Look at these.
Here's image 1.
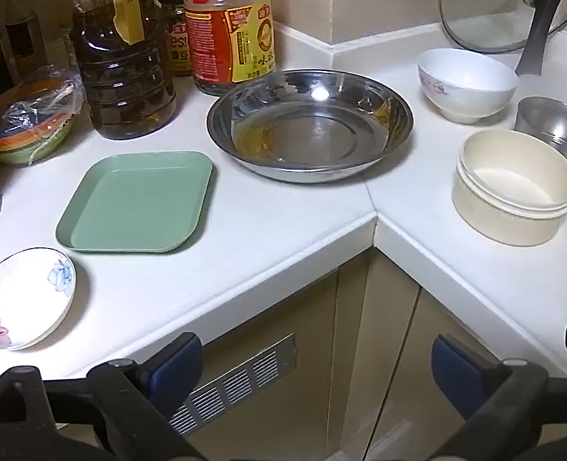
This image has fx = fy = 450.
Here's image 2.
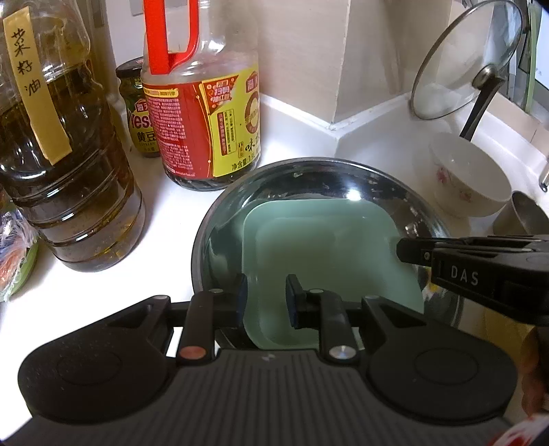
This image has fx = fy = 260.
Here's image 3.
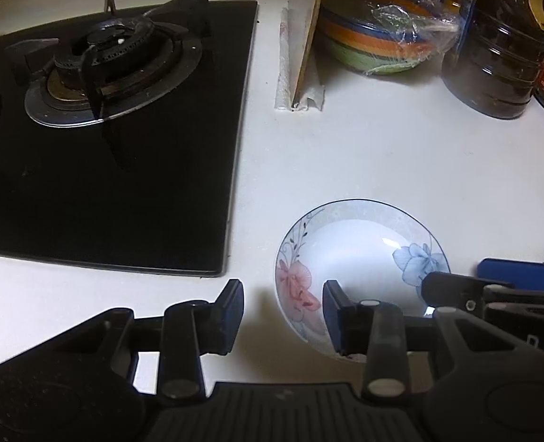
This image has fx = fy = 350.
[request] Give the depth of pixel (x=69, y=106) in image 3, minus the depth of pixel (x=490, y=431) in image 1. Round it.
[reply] 23 centimetres
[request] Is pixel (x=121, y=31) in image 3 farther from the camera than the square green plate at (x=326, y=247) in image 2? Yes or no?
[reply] yes
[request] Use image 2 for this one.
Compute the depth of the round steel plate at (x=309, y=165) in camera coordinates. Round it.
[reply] about 24 centimetres
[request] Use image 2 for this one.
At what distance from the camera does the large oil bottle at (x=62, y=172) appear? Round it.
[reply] about 13 centimetres
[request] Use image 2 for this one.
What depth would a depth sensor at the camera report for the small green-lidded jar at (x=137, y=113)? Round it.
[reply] about 25 centimetres
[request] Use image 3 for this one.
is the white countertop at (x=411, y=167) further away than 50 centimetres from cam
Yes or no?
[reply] no
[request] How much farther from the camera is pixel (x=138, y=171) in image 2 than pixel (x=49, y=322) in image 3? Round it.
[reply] 10 centimetres
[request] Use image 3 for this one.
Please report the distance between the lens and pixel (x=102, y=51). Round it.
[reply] about 29 centimetres
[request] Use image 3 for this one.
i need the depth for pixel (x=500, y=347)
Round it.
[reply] about 7 centimetres
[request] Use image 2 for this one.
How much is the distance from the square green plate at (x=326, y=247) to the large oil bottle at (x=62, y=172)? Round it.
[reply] about 21 centimetres
